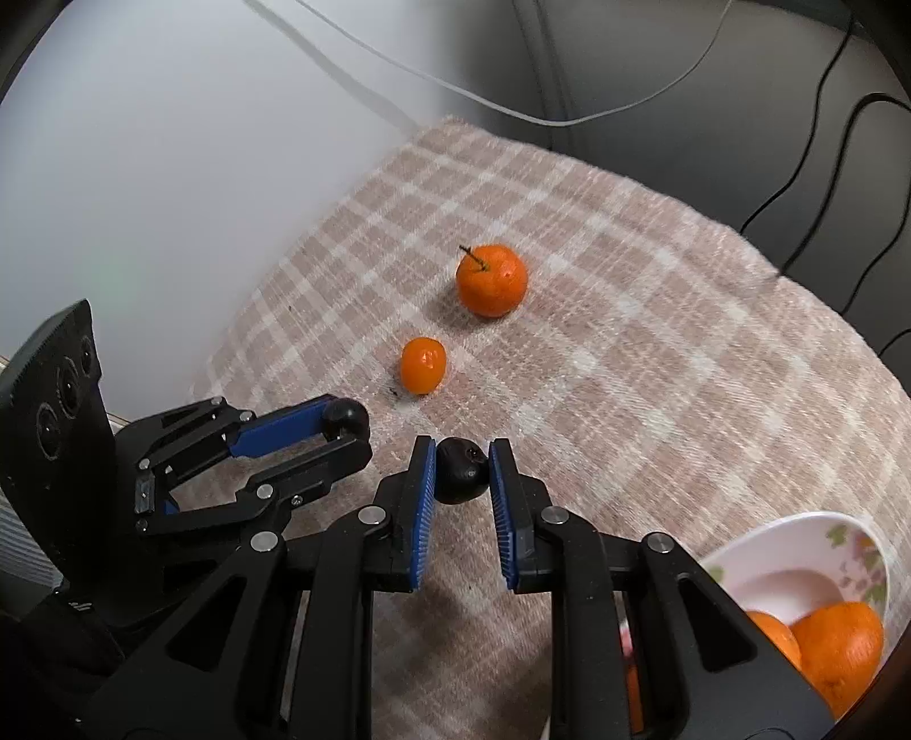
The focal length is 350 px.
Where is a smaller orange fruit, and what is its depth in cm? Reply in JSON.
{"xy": [423, 365], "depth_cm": 17.0}
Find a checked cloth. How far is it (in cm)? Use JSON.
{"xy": [655, 352], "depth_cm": 14.7}
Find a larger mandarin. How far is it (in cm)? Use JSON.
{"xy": [492, 280], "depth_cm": 16.4}
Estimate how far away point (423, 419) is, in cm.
17.6
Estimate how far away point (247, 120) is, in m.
0.187
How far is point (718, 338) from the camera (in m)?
0.137
